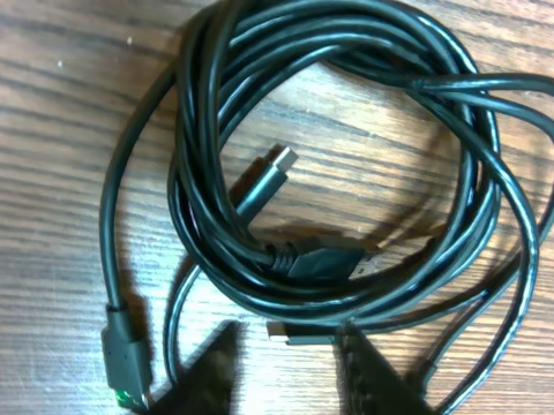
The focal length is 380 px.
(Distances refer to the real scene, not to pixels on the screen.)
From the point at 331,340 to the point at 159,60 it is 119 millimetres.
From the viewpoint of this photo, the point at 104,112 is 110 millimetres away.
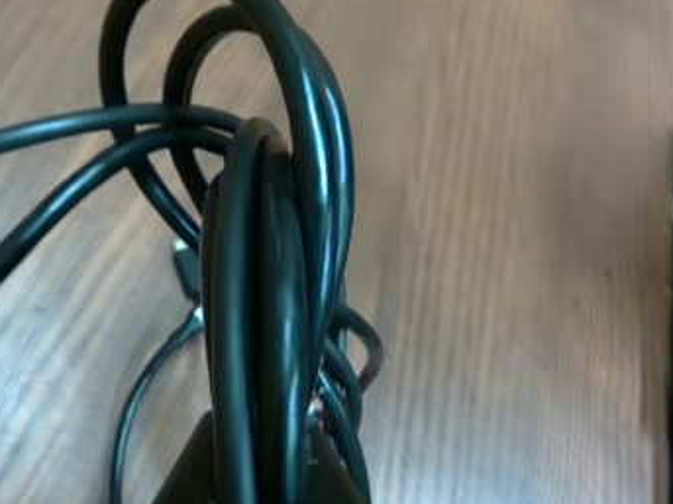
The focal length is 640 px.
From the point at 307,108 to the point at 495,355 it is 303 millimetres.
From the viewpoint of this photo, the point at 544,261 is 404 millimetres away.
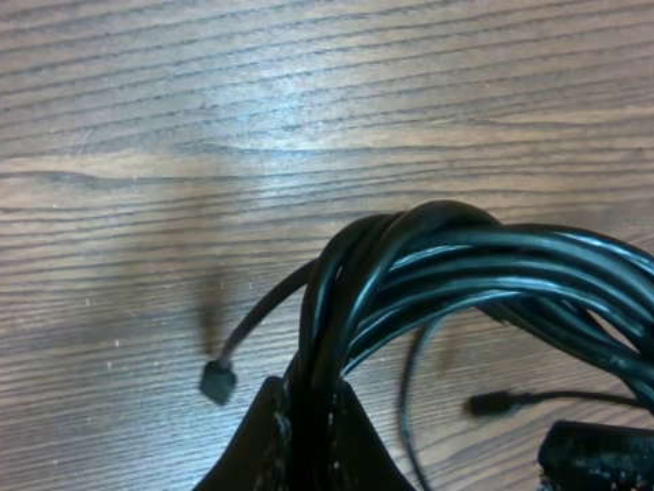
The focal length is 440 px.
From the point at 104,134 to the point at 40,117 it is 25 millimetres.
From the viewpoint of this photo, the point at 577,167 is 244 millimetres away.
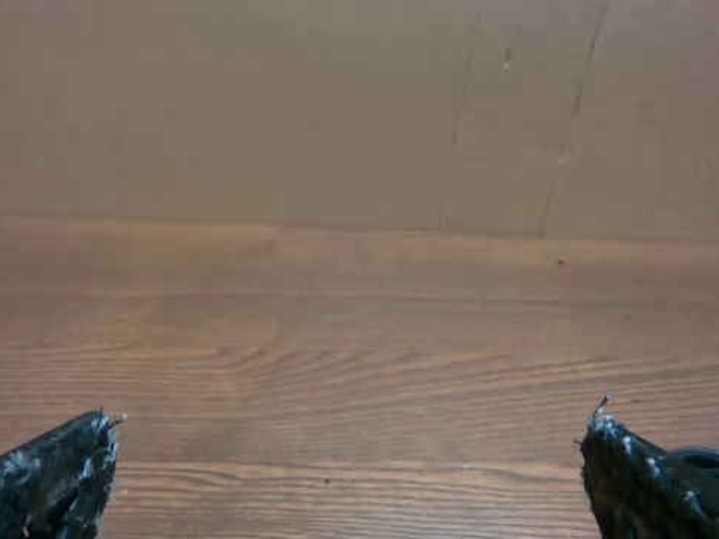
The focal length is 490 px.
From the point at 462,220 to the point at 153,515 it is 509 millimetres.
From the viewpoint of this photo, the point at 348,65 is 566 millimetres away.
